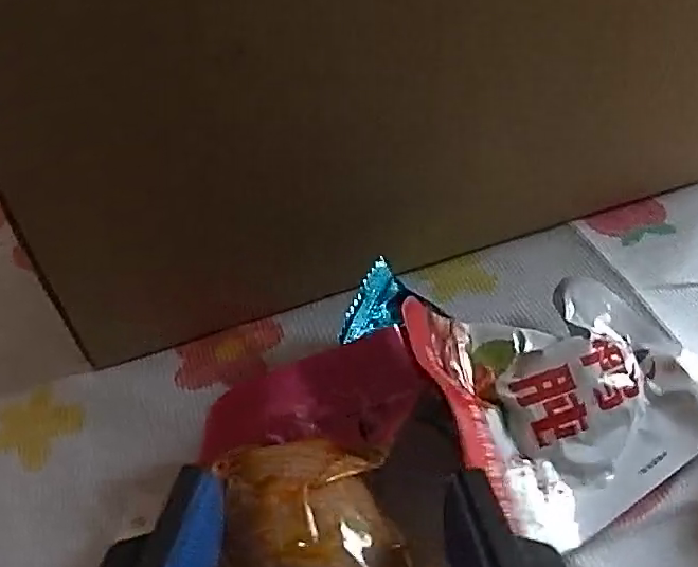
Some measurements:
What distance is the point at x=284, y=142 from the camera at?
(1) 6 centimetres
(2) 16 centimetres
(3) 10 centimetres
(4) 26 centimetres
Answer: 2
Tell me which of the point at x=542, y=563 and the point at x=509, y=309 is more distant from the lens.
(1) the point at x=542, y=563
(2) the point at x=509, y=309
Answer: 2
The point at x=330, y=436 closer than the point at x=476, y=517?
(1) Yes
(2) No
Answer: 2
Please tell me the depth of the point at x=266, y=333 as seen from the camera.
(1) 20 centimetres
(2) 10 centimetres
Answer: 1
